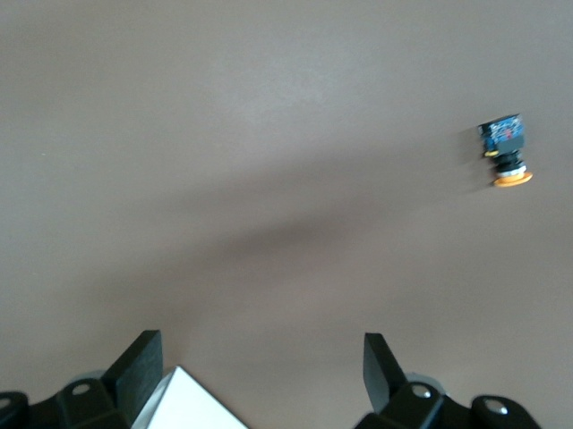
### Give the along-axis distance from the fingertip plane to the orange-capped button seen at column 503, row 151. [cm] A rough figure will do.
approximately 25 centimeters

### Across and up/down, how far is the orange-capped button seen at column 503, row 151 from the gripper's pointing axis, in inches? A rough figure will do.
right 10 inches, up 4 inches

